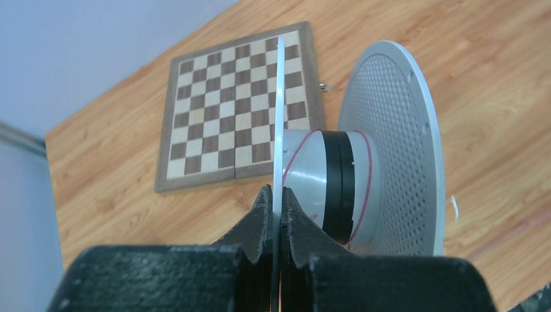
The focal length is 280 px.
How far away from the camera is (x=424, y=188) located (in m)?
0.116

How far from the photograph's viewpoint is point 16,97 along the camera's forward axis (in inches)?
21.51

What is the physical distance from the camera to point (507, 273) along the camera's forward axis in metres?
0.309

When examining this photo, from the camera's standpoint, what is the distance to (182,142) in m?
0.477

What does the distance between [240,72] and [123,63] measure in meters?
0.291

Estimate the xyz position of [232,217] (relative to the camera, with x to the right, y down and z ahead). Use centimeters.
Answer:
(-7.2, 8.9, 42.5)

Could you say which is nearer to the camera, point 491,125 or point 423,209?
point 423,209

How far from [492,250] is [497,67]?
10.37 inches

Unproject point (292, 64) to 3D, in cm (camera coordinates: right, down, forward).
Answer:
(2.0, -16.2, 48.0)

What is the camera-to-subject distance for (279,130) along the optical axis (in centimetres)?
11.7

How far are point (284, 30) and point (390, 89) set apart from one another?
42.1cm

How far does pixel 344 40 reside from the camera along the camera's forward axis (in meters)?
0.502

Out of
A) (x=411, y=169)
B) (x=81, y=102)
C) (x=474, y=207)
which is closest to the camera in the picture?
(x=411, y=169)

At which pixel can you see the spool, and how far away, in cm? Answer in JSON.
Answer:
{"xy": [398, 149], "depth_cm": 14.1}

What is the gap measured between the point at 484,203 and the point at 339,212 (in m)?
0.281

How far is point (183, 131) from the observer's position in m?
0.485

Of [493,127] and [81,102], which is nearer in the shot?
[493,127]

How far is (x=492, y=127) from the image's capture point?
37.5cm
